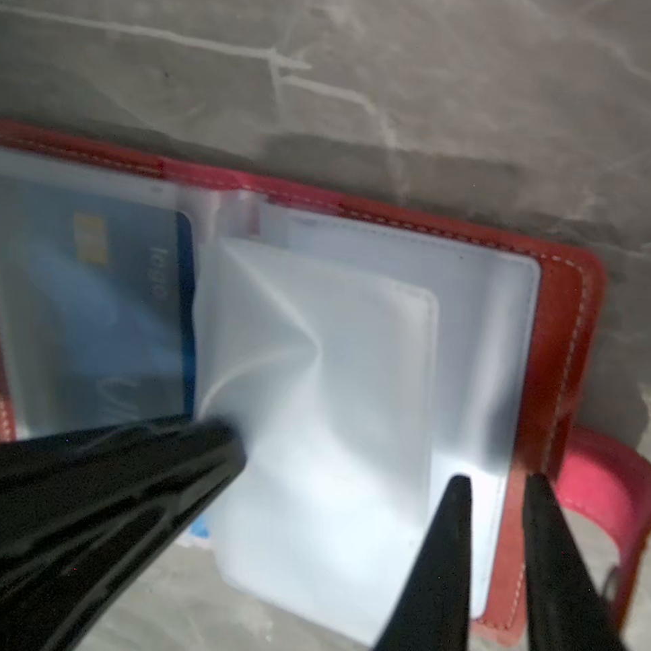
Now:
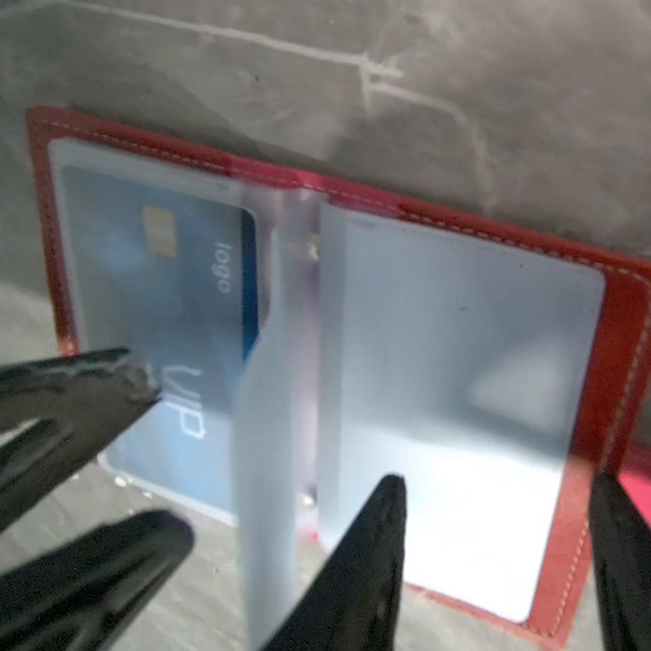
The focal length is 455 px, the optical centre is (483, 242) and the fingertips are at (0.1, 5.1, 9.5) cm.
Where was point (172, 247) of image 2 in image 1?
[104, 254]
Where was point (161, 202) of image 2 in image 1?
[91, 208]
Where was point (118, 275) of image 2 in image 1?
[47, 285]
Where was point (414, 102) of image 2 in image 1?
[324, 94]
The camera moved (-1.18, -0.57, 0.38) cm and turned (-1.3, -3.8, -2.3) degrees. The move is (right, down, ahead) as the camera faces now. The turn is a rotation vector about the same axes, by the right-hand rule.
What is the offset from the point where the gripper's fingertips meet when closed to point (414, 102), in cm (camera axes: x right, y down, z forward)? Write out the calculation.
Match in image 1: (324, 94)
Lens distortion: small
Corrected for the turn = (324, 94) rotated by (1.3, 3.8, 2.3) degrees = (362, 80)
Disparity in x = 362 - 414 = -52 px
Pixels from centre = 362 - 483 = -121 px
Depth = (focal length * move right - pixels from centre * move ahead) / disparity = (455 * (-1.18) - (-121) * 0.38) / (-52) = (-536.9 - (-45.98)) / (-52) = -490.92 / (-52) = 9.4 cm
Right of the camera: about -1.4 cm
Down from the camera: about -2.7 cm
From the fingertips = (right, down, depth) - fingertips = (-1.4, -2.7, 9.4) - (0.1, 5.1, 9.5) = (-1.5, -7.8, -0.1) cm
If I closed now, would that point be between the fingertips? no
